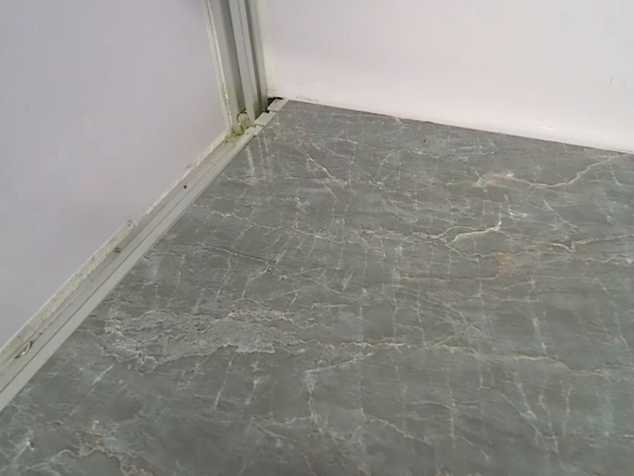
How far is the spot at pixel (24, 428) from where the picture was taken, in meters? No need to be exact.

Close to 0.23m.

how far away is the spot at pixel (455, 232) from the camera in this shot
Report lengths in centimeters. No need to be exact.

The camera is 31cm from the spot at pixel (455, 232).

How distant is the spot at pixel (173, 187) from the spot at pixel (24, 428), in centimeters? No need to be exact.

Straight line: 23cm.

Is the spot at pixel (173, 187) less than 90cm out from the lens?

Yes.

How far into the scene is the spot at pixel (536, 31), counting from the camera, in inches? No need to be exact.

It's roughly 15in from the lens.

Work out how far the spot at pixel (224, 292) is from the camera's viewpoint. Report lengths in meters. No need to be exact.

Looks like 0.29m.

